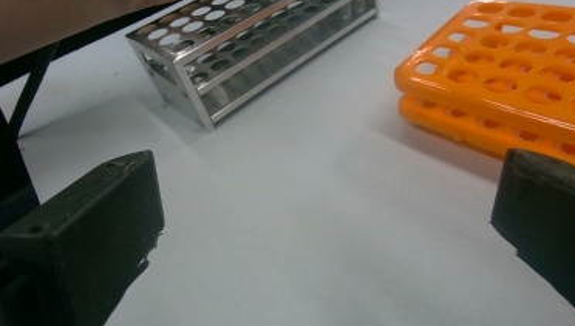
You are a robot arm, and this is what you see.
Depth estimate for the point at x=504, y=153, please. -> 197 millimeters
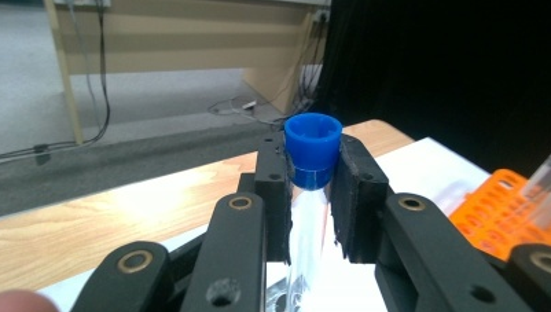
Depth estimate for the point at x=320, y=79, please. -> 1442 millimeters
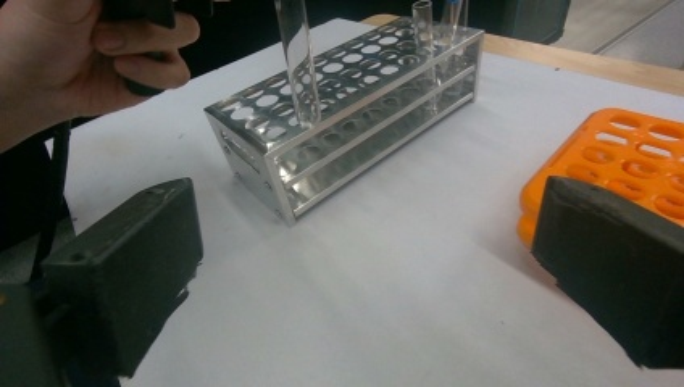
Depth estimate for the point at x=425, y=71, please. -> 312 millimeters
